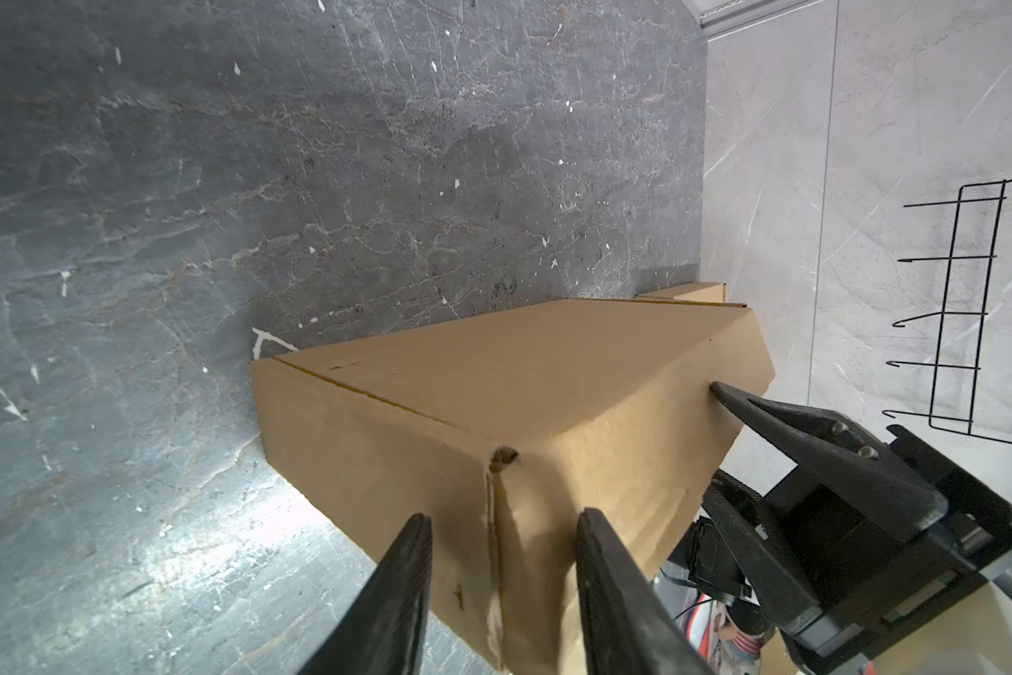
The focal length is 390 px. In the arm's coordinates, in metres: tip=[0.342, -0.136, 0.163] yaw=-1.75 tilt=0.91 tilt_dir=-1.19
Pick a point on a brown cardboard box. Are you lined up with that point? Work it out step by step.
Brown cardboard box: pixel (491, 379)
Going straight down, the gripper lands at: (502, 540)
Offset right in the image ≈ 0.029 m (measured parallel to the ground, though from here the point appears left of the landing spot)
Offset up in the image ≈ 0.030 m
Image right, in the arm's axes = (cos(yaw), sin(yaw)) = (cos(-1.75), sin(-1.75)) = (-0.178, -0.984)
Image up, in the arm's axes = (-sin(yaw), cos(yaw)) = (0.984, -0.178)
Move = offset right × image right + offset up × image up = 0.029 × (-0.178, -0.984) + 0.030 × (0.984, -0.178) = (0.024, -0.034) m
Goal = tip + move = (0.342, -0.136) + (0.024, -0.034) = (0.366, -0.170) m
Distance to move = √(0.024² + (-0.034)²) = 0.042 m
Lined up (within 0.02 m)? 0.042 ≥ 0.02, so no
